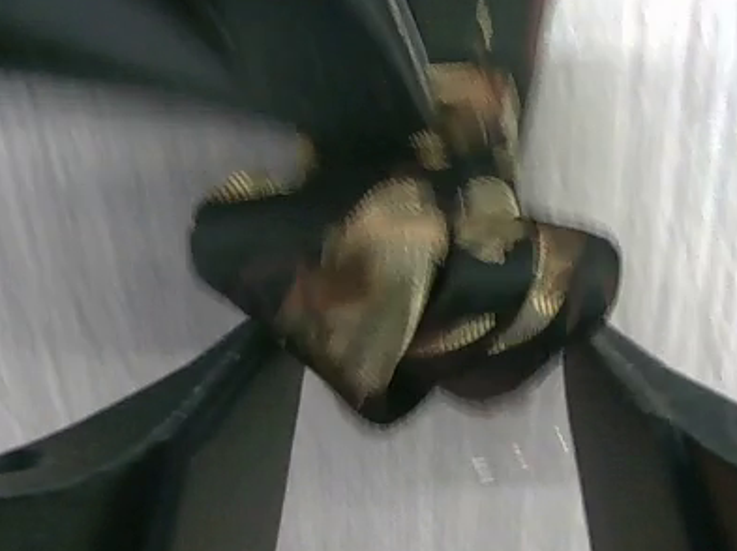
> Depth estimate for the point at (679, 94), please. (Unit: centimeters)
13.3 cm.
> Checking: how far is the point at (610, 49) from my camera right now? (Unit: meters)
0.130 m.
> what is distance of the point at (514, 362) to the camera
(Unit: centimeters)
11.2 cm.
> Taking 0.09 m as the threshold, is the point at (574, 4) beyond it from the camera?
Yes.
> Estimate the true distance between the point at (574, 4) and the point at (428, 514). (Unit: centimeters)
12.0 cm.
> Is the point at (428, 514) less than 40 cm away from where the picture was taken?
Yes.
